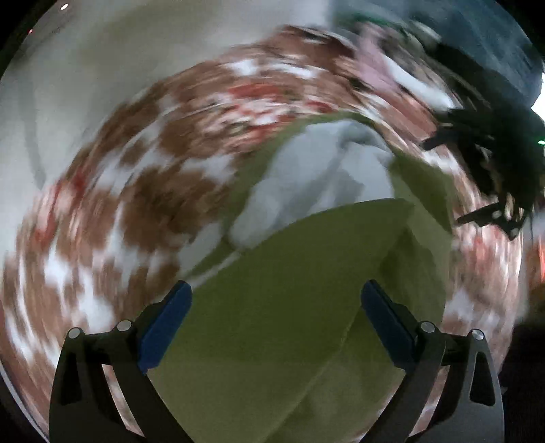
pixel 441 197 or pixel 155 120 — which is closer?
pixel 441 197

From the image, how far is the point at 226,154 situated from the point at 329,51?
0.730 meters

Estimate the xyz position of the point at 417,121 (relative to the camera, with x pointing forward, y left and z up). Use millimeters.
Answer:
(568, -515, 378)

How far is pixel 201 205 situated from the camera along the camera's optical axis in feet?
1.201

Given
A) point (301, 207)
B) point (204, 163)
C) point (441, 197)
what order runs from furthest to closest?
point (204, 163), point (441, 197), point (301, 207)

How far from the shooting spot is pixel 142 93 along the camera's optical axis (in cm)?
40.3

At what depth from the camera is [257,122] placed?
474 millimetres

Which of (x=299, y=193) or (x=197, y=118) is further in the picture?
(x=197, y=118)

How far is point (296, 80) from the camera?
0.568m

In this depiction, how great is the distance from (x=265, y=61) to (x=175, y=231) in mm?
639

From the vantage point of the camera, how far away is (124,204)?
0.348 meters

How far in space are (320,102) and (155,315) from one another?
641 millimetres

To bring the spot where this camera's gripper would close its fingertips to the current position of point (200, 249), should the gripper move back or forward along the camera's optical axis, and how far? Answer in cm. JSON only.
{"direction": "forward", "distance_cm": 19.4}

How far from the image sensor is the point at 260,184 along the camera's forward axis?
0.253 metres

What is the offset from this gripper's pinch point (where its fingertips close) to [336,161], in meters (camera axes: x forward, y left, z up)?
(0.156, -0.088, 0.127)

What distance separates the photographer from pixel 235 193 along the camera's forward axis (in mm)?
259

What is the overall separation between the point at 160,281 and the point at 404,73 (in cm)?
118.1

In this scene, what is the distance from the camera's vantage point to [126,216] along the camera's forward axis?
342 mm

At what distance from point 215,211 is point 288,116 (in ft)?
1.063

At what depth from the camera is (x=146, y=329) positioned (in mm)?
62

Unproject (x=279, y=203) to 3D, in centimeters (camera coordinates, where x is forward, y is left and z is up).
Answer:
(24.8, -0.4, 2.6)

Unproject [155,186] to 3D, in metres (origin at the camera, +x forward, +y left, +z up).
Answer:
(0.379, 0.251, 0.079)

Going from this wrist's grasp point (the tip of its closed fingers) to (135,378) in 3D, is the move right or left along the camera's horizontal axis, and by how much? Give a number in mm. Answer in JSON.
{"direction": "left", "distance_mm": 41}

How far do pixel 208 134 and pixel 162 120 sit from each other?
13.5 centimetres

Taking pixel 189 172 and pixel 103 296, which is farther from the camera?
pixel 189 172

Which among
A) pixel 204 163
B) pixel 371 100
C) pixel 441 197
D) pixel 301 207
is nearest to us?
pixel 301 207

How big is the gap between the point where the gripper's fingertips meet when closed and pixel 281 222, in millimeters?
122
